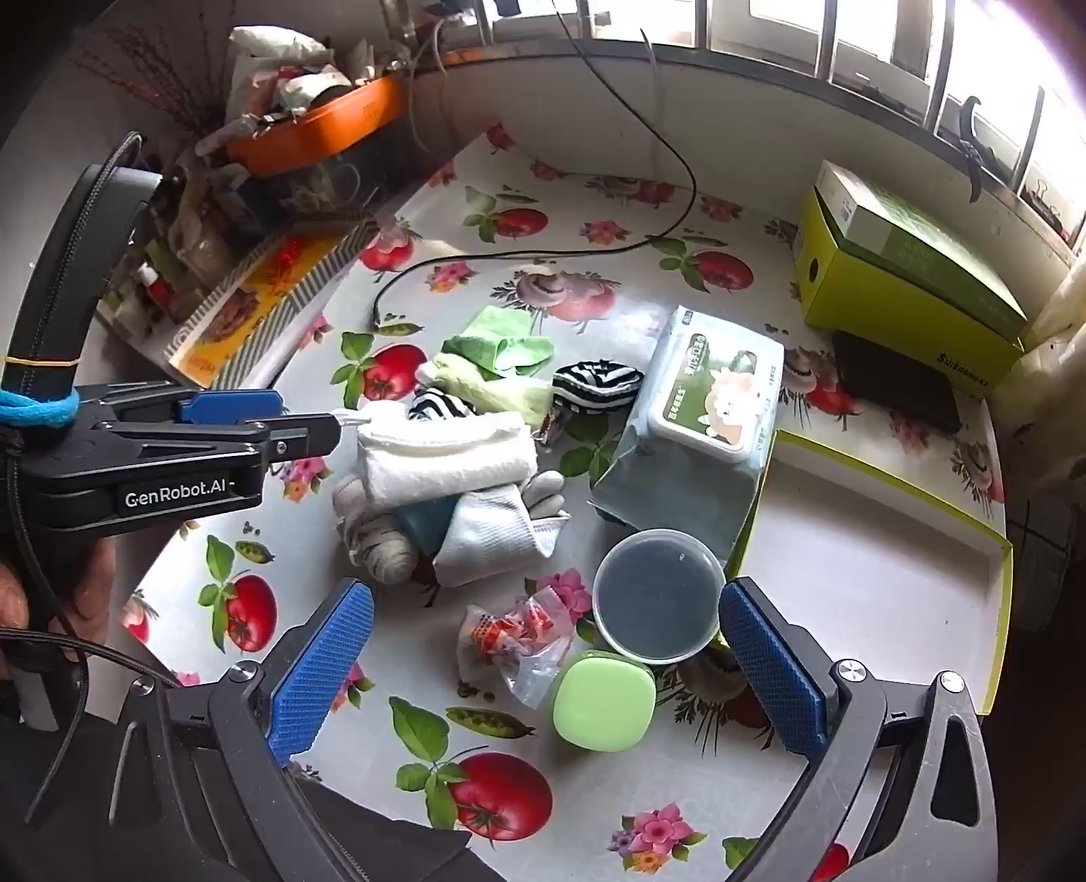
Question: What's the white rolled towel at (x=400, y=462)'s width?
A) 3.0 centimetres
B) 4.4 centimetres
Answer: B) 4.4 centimetres

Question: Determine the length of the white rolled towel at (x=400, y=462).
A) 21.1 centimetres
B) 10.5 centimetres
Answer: B) 10.5 centimetres

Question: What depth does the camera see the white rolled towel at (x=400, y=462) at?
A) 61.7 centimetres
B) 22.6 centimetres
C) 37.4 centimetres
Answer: B) 22.6 centimetres

